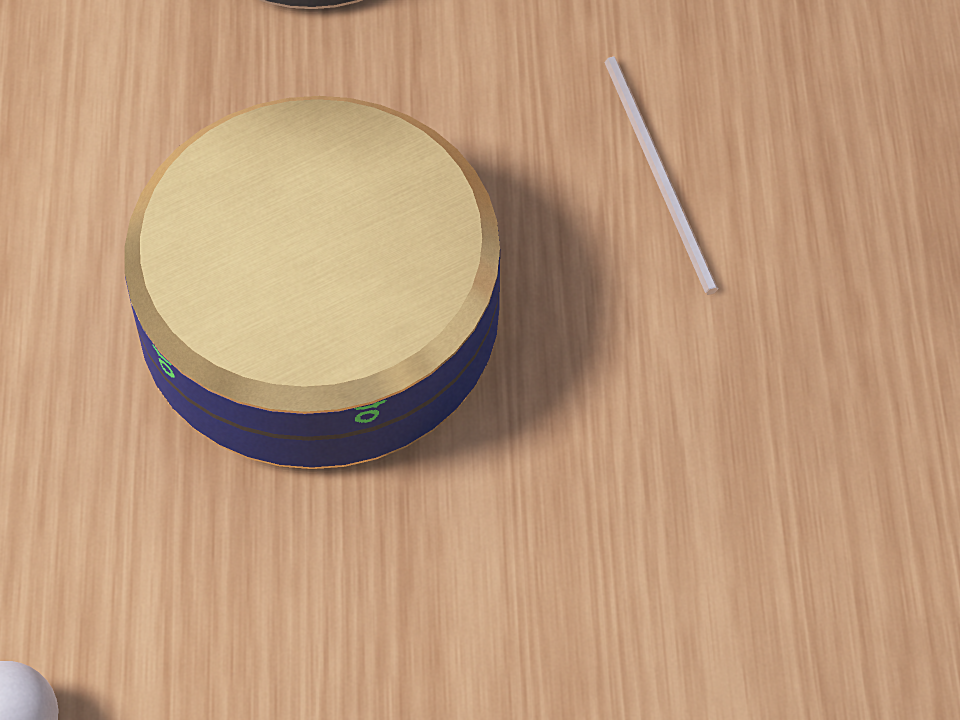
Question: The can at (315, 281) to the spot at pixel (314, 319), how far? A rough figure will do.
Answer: Around 1 centimetre

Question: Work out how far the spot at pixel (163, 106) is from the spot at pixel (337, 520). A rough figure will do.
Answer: Around 13 centimetres

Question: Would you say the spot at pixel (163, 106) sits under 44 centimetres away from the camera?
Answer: No

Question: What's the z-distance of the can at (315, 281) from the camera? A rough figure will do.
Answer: Around 52 centimetres

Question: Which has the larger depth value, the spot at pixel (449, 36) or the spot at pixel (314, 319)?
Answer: The spot at pixel (449, 36)

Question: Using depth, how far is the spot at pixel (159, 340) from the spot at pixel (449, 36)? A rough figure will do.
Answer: Around 13 centimetres

